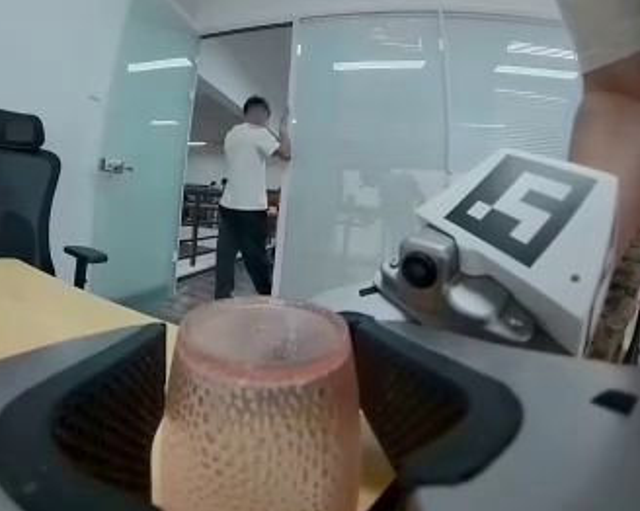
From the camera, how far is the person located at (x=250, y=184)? 1982 mm.
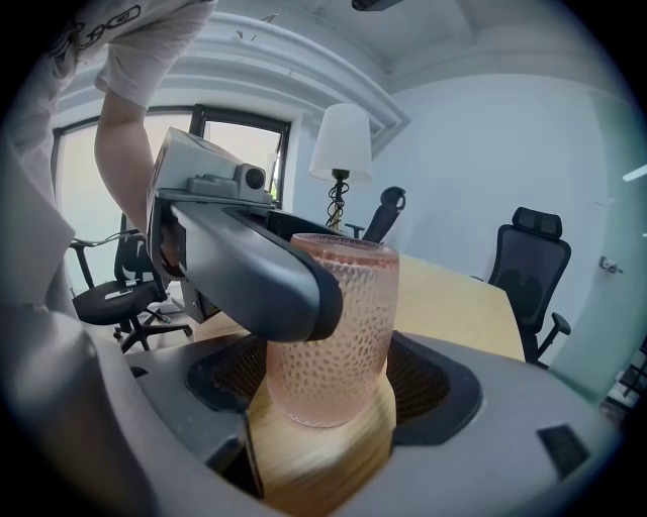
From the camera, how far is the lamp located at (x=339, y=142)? 280 mm.
